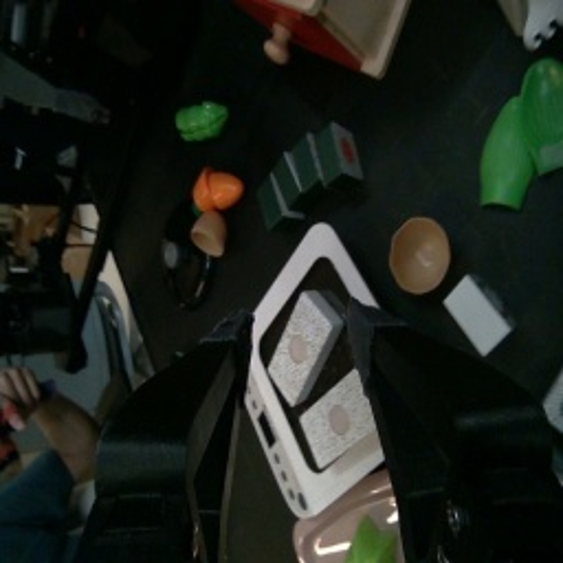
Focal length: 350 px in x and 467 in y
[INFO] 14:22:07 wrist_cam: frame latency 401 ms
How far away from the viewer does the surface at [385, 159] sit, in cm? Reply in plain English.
Somewhere near 30.2 centimetres.
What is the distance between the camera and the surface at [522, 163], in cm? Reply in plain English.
It's roughly 23.1 centimetres from the lens.
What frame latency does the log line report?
401 ms
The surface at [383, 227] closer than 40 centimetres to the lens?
yep
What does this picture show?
A black gripper reaches over a dark surface scattered with toy-like objects, including a white frame holding pale blocks, green items and small brown cups.
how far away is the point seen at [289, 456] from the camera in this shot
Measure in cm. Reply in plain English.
Its depth is about 33.7 centimetres.
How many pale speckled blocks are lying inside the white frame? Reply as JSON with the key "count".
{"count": 2}
